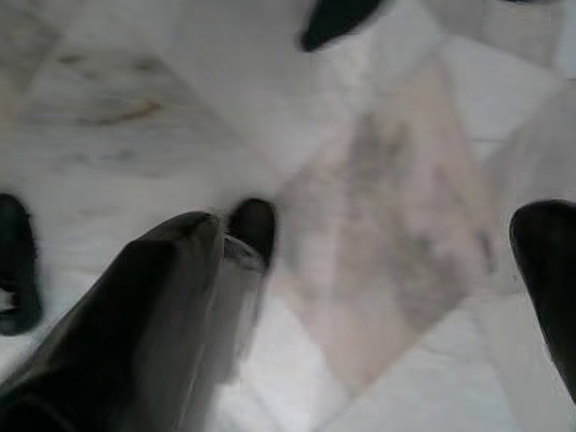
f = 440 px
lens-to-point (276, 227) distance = 61.7 centimetres
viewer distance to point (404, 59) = 60.1 centimetres
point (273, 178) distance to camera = 61.5 centimetres
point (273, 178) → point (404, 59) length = 24.4 centimetres
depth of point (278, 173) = 61.4 centimetres
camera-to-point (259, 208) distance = 60.3 centimetres
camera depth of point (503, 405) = 67.1 centimetres
